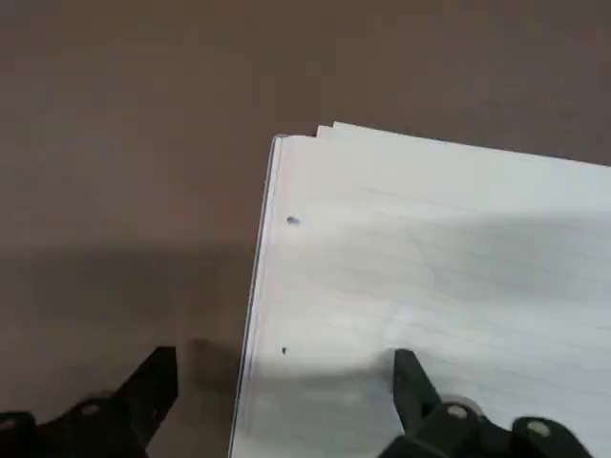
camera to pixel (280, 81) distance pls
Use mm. 151mm, roughly.
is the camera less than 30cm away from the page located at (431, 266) Yes.
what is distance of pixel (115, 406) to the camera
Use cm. About 10.1cm from the camera.
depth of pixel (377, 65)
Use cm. Depth: 14.7cm.
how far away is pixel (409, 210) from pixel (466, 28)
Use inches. Approximately 3.0in.
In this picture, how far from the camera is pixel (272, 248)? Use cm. Around 15.0cm.
